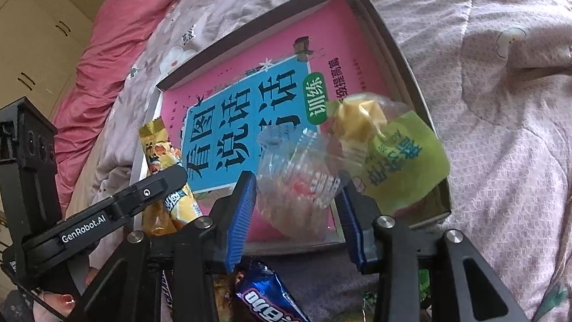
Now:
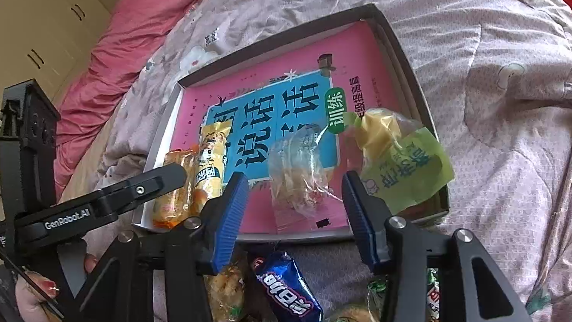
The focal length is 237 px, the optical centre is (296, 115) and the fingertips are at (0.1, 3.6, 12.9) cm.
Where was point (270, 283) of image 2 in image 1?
[252, 300]
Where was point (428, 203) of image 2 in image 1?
[426, 201]
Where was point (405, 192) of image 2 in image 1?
[396, 189]
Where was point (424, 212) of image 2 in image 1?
[422, 210]
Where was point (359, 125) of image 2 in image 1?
[337, 114]
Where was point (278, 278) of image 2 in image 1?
[260, 295]
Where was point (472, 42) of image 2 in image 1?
[463, 8]
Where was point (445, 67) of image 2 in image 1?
[435, 38]
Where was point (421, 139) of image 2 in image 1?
[407, 126]
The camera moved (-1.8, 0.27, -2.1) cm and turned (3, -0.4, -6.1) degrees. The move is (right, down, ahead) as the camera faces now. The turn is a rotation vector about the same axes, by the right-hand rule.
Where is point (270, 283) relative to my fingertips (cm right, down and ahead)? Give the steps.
In image 1: (252, 300)
Lens distortion: too large to triangulate
Depth by eye ≈ 11.1 cm
Right of the camera ≈ -1.5 cm
Down from the camera ≈ 9.6 cm
Offset = (right, down, depth) − fingertips = (-1.5, 9.6, 11.1) − (0.1, 3.6, 12.9) = (-1.6, 6.0, -1.8) cm
Between the fingers? no
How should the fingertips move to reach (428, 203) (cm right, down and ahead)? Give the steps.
In image 1: (426, 201)
Lens distortion: large, but it mostly cancels out here
Corrected for the turn = (426, 201) rotated by (-3, 0.4, 6.1) degrees = (420, 230)
Disparity in y = 230 − 203 = 27 px
Pixels from centre = 230 − 115 = 115 px
Depth = (focal length × move down − pixels from centre × move ahead) / disparity = (237 × 0.27 − 115 × (-2.1)) / 27 = (63.99 − (-241.5)) / 27 = 305.49 / 27 = 11.3 cm
Right of the camera ≈ 7.5 cm
Down from the camera ≈ 5.0 cm
Offset = (right, down, depth) − fingertips = (7.5, 5.0, 11.3) − (0.1, 3.6, 12.9) = (7.4, 1.4, -1.6) cm
Between the fingers? no
